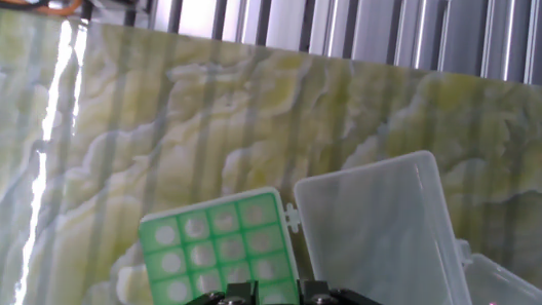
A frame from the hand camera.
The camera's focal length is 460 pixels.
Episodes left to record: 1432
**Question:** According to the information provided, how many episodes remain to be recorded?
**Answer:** 1432 episodes

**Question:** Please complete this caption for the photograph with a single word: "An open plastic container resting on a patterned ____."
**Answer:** Surface

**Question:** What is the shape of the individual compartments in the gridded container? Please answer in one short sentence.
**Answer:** The compartments are roughly square.

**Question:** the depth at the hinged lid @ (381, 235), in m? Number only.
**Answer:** 0.404

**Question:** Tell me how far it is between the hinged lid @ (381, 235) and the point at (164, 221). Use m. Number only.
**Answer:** 0.208

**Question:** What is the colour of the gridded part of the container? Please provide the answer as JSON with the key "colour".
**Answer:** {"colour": "green"}

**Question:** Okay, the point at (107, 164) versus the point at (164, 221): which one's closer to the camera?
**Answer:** point at (164, 221)

